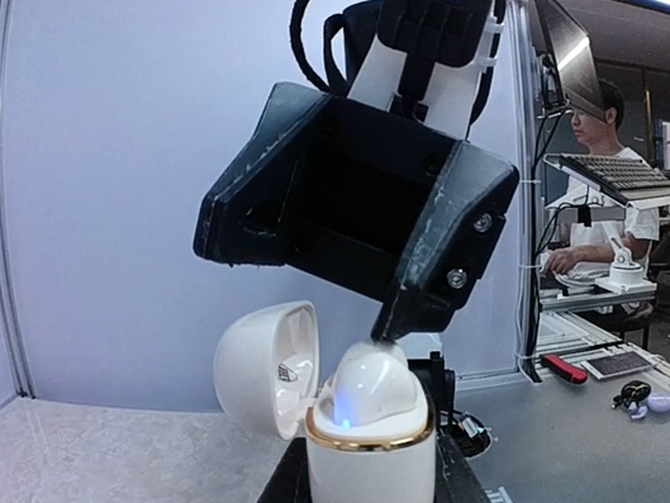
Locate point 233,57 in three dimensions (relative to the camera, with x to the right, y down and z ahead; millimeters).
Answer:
(-177, -329, 705)

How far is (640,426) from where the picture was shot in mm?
523

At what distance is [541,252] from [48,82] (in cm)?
98.3

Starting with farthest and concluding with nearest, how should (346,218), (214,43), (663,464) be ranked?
1. (214,43)
2. (663,464)
3. (346,218)

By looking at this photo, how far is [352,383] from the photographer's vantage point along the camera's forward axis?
0.224ft

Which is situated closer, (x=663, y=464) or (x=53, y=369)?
(x=663, y=464)

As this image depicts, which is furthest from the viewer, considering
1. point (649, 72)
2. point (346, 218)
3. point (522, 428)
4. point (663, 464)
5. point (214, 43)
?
point (649, 72)

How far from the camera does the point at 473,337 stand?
31.02 inches

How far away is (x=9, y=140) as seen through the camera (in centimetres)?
71.4

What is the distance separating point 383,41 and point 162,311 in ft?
2.398

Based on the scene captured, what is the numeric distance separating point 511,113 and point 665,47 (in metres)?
3.771

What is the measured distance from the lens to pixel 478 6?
0.123 m

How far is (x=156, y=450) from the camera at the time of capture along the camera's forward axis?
0.589 metres

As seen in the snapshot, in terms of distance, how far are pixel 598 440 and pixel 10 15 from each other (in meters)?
1.306

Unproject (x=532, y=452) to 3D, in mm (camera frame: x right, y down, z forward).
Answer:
(264, 278, 526)

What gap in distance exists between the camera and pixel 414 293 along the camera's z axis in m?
0.103

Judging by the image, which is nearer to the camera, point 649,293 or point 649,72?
point 649,293

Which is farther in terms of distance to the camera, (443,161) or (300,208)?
(300,208)

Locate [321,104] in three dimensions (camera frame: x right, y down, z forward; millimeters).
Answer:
(-5, -52, 152)

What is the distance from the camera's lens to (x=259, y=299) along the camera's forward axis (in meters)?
0.769

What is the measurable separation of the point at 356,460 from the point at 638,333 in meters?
1.822

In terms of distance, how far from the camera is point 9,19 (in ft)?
2.209

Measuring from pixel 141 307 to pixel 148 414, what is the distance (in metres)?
0.196
